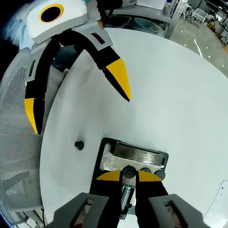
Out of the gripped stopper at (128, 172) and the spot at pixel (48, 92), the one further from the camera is the spot at pixel (48, 92).
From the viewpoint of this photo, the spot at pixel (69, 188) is 17 centimeters away.
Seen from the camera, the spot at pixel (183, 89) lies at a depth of 20 centimeters.
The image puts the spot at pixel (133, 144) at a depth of 18 centimeters.
